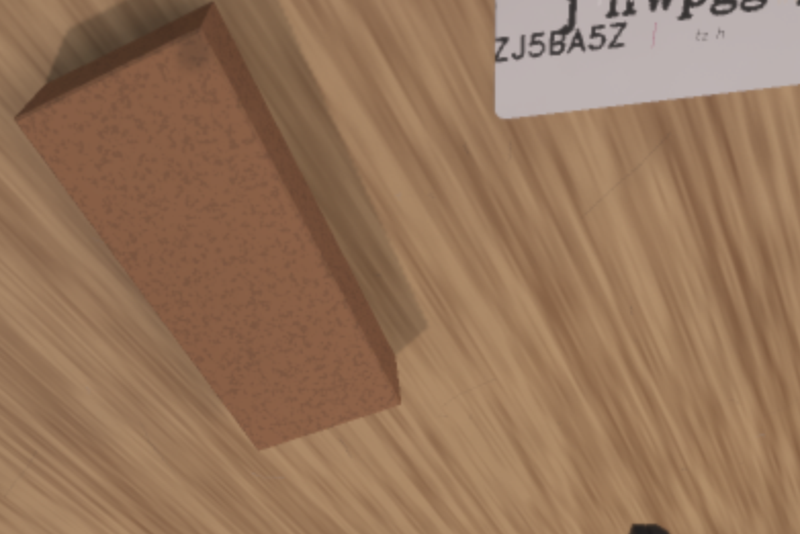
In the approach direction, what's the distance between the fingertips and the box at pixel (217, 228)?
(A) 130 millimetres (B) 58 millimetres (C) 87 millimetres
=> (C) 87 millimetres
How far apart are the jaw tips and the spot at pixel (3, 410)?
(A) 368 millimetres (B) 175 millimetres
=> (B) 175 millimetres
what's the side-to-side gap from the fingers to the box
(A) 25 millimetres left (B) 25 millimetres right
=> (A) 25 millimetres left
